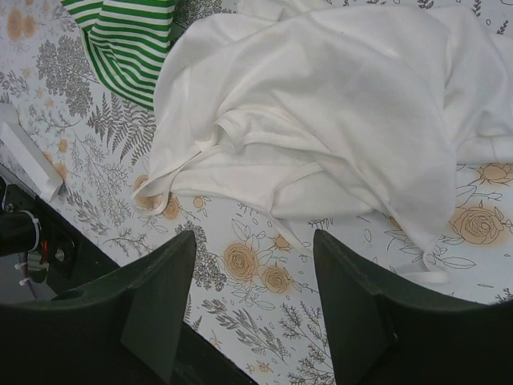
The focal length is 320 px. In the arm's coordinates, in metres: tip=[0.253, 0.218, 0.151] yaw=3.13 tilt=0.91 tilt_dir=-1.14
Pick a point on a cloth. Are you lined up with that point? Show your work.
Cloth: pixel (125, 32)
Spot straight below the gripper: (327, 209)
Offset right in the image ≈ -0.192 m
Offset up in the image ≈ 0.166 m
Image right, in the arm's axes = (cos(yaw), sin(yaw)) = (cos(3.13), sin(3.13)) = (-1.000, 0.012)
Image up, in the arm's axes = (-sin(yaw), cos(yaw)) = (-0.012, -1.000)
Move = offset right · image right + offset up · image up = -0.192 · (-1.000, 0.012) + 0.166 · (-0.012, -1.000) = (0.190, -0.168) m
Goal = tip + move = (0.253, 0.218) + (0.190, -0.168) = (0.443, 0.050) m
Length of the move = √(0.190² + (-0.168)²) = 0.254 m
Lined up (within 0.02 m)? 0.254 ≥ 0.02, so no
